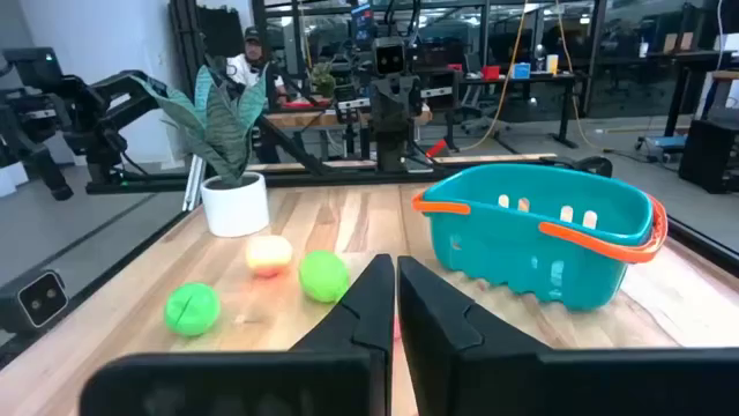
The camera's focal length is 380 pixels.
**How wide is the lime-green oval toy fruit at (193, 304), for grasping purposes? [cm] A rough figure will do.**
5

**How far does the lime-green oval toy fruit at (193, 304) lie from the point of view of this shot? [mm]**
344

